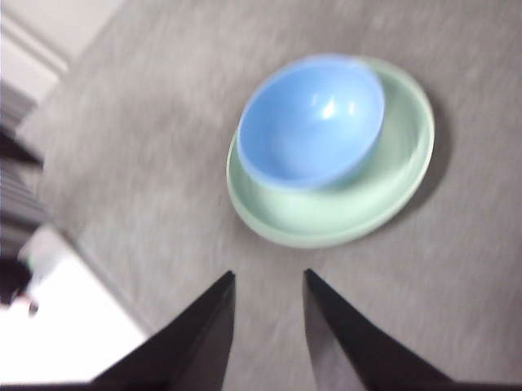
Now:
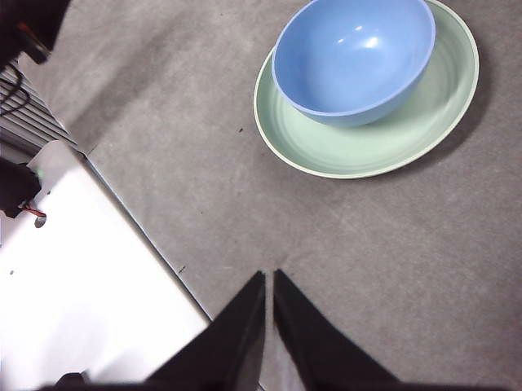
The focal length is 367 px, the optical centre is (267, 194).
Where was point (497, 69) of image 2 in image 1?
[453, 121]
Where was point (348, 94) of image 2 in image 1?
[317, 159]
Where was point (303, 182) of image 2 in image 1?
[285, 248]
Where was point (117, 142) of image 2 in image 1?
[101, 226]
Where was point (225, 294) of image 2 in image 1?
hidden
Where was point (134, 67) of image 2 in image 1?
[115, 150]
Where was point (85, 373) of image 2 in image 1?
out of view
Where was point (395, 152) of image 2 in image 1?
[368, 211]
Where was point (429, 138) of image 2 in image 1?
[398, 195]
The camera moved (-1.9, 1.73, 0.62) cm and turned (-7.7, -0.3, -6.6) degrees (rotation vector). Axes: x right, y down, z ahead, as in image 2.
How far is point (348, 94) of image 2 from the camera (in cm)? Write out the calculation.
In image 1: (317, 159)
Lens distortion: small
With the camera's turn undone = (317, 159) rotated by (7.7, 0.3, 6.6) degrees = (327, 115)
Parallax in x = 327 - 348 = -21 px
Pixels from centre = 327 - 267 = 60 px
Depth = (focal length * move right - pixels from centre * move ahead) / parallax = (367 * (-1.9) - 60 * 0.62) / (-21) = (-697.3 - 37.2) / (-21) = -734.5 / (-21) = 35.0 cm
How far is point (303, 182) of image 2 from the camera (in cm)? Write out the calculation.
In image 1: (285, 248)
Lens distortion: small
With the camera's turn undone = (285, 248) rotated by (7.7, 0.3, 6.6) degrees = (283, 200)
Parallax in x = 283 - 303 = -20 px
Pixels from centre = 283 - 267 = 16 px
Depth = (focal length * move right - pixels from centre * move ahead) / parallax = (367 * (-1.9) - 16 * 0.62) / (-20) = (-697.3 - 9.92) / (-20) = -707.22 / (-20) = 35.4 cm
